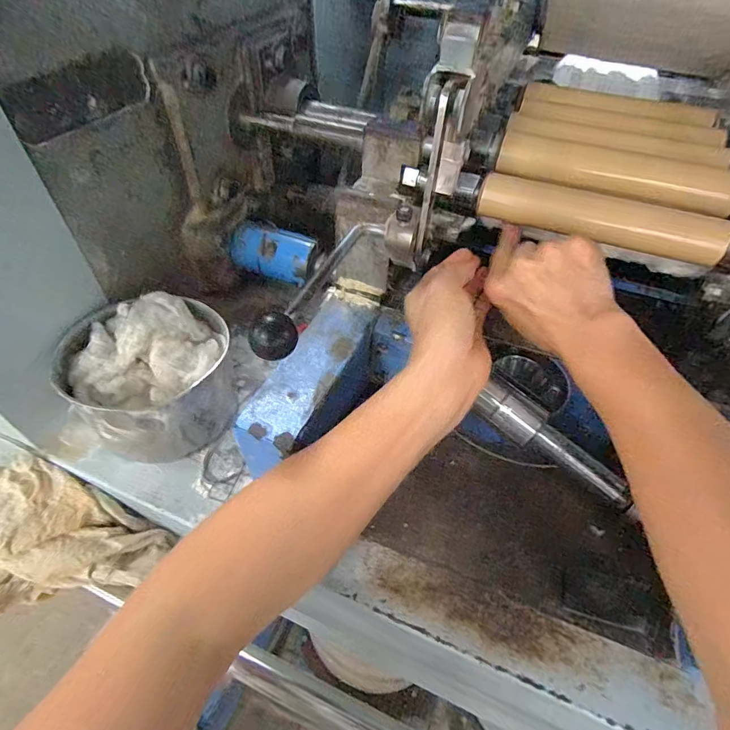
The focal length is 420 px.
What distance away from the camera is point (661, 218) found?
1.037 feet

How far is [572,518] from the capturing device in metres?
0.353

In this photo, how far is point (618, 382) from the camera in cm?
26.1

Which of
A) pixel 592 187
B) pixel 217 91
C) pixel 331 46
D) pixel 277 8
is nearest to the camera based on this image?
pixel 592 187

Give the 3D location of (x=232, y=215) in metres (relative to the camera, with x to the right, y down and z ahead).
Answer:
(-0.152, -0.173, 0.483)

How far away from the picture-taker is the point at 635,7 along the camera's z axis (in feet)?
1.144

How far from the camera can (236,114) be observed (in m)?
0.459

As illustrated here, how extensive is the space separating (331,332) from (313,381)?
54 mm

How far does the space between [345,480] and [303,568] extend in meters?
0.057

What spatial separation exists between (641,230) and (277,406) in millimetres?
306

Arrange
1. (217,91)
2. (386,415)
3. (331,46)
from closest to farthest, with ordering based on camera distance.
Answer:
(386,415), (217,91), (331,46)

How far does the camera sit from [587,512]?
0.354 meters

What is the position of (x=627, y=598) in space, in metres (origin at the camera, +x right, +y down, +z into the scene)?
(0.196, 0.174, 0.312)

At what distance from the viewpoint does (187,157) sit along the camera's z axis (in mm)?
429

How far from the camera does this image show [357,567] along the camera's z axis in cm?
32.3

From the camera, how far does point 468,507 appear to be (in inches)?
14.23

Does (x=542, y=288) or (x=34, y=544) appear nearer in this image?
(x=542, y=288)

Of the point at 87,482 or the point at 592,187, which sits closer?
the point at 592,187

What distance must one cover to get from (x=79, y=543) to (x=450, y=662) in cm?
36.4

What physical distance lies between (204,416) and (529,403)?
11.15 inches

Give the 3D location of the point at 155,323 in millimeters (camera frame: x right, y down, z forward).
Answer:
(-175, -35, 351)

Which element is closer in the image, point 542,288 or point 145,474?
point 542,288

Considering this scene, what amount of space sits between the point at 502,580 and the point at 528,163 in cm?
33.3
